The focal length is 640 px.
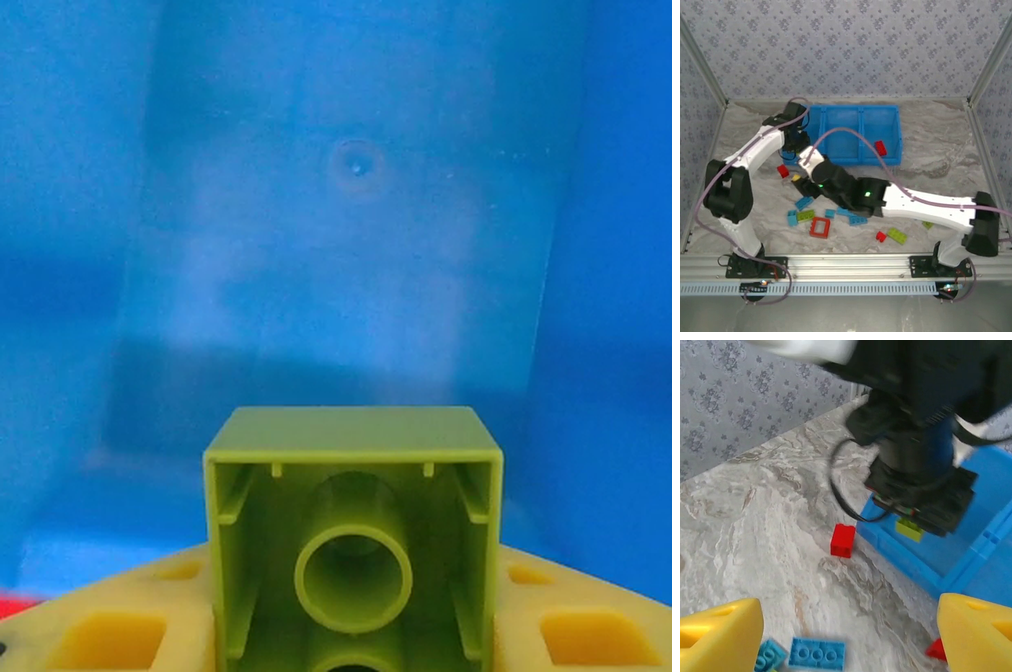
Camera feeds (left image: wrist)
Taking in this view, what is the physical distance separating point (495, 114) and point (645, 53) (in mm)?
44

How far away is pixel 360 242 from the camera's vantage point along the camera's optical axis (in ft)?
0.626

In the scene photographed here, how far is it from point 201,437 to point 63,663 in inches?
5.04

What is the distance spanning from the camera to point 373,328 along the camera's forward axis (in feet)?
0.632

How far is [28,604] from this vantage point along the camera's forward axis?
6.24 inches

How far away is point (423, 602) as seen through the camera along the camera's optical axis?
0.078 metres

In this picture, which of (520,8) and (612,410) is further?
(520,8)

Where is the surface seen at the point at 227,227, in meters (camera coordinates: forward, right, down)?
(0.188, -0.032, -0.032)

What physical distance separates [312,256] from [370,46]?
2.52 inches

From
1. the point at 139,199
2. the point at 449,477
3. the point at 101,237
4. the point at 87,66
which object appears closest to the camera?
the point at 449,477

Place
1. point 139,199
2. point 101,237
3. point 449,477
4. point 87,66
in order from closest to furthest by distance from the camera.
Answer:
point 449,477
point 87,66
point 101,237
point 139,199

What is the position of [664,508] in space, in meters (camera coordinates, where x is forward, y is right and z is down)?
(0.128, 0.067, 0.035)

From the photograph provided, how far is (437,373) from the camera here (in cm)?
19.5

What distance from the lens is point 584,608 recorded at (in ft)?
0.226

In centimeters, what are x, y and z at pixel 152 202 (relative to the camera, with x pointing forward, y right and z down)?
(18.3, -5.2, -3.8)

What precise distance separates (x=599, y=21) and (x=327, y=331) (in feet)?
0.400

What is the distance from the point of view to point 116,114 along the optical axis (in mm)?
157

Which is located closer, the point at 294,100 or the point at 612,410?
the point at 612,410

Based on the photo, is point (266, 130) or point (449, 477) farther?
point (266, 130)

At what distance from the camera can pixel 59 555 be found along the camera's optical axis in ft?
0.450

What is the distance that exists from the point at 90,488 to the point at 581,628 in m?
0.133

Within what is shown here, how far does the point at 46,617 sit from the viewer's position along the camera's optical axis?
0.068 m

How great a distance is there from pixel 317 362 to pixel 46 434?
0.078 metres
